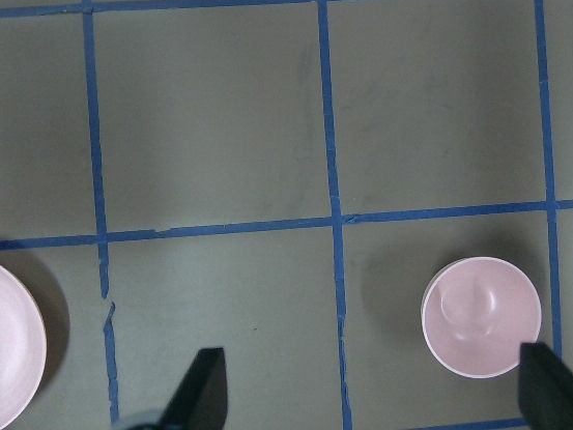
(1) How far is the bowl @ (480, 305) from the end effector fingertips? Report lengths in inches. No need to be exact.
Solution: Around 16 inches to the bowl @ (480, 305).
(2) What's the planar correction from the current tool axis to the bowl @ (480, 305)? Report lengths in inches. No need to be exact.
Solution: It's 6 inches to the right and 4 inches down.
